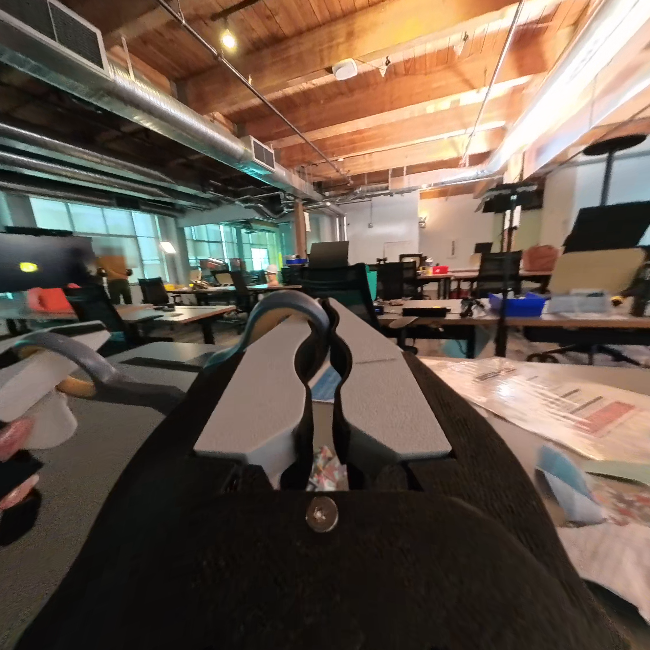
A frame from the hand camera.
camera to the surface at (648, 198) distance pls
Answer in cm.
493.9 cm.
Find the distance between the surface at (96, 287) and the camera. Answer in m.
2.022 m.
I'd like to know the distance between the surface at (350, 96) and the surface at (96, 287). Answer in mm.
4207 mm.
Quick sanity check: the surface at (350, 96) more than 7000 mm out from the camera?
No.
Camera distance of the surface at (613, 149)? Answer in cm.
244.1 cm.
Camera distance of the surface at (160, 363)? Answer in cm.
68.1 cm.
